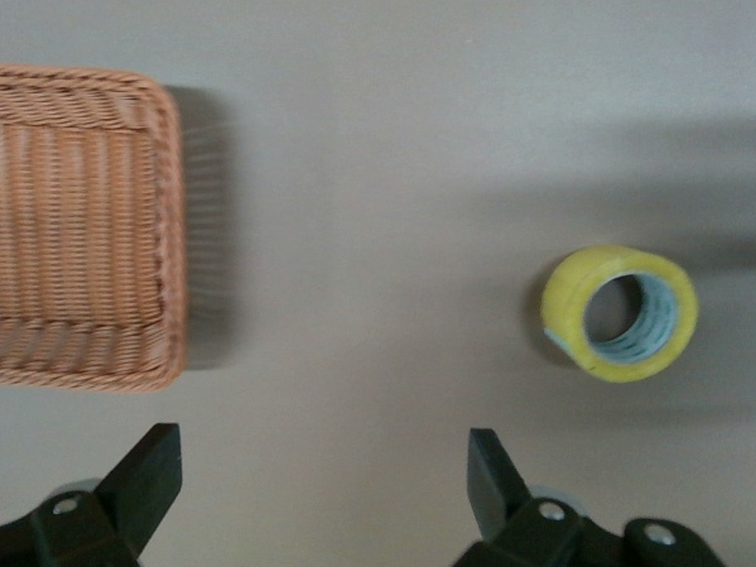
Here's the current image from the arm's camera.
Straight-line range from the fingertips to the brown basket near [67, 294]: 369 millimeters.
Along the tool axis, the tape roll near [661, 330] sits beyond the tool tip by 244 millimeters.
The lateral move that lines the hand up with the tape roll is 267 millimeters to the right.
